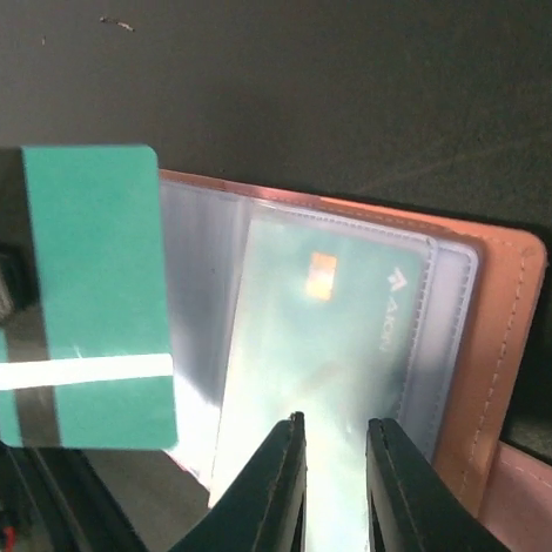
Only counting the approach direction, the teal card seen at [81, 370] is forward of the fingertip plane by 3 cm.
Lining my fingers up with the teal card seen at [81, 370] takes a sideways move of 7 cm to the left.
